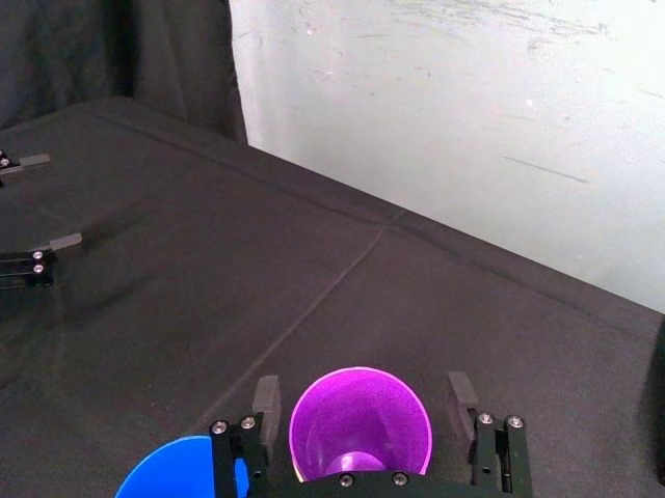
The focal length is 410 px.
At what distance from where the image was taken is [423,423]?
188mm

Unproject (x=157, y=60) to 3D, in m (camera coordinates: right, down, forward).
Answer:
(-0.322, -0.352, 0.731)

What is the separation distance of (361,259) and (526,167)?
36.2 cm

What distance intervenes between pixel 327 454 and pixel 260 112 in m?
0.84

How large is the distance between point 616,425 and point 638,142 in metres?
0.39

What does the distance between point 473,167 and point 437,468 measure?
1.694 ft

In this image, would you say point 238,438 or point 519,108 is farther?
point 519,108

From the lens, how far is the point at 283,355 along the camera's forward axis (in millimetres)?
321

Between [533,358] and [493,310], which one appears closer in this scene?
[533,358]

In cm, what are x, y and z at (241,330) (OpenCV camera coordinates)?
(-7.9, 6.2, 33.9)

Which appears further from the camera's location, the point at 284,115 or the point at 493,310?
the point at 284,115

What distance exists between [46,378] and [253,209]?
0.805 ft

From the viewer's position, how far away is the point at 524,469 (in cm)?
13.6

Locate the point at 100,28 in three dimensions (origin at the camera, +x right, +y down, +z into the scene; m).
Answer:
(-0.374, -0.361, 0.642)

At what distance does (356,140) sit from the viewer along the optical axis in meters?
0.79

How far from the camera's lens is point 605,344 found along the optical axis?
12.65 inches

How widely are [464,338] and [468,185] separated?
1.383ft

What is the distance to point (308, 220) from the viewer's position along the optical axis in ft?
1.45

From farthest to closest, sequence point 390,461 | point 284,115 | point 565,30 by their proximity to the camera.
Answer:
1. point 284,115
2. point 565,30
3. point 390,461

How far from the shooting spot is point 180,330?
33.9cm

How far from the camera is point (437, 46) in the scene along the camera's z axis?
591mm

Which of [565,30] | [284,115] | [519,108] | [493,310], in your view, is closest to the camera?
[493,310]

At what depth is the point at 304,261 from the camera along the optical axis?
0.40 metres
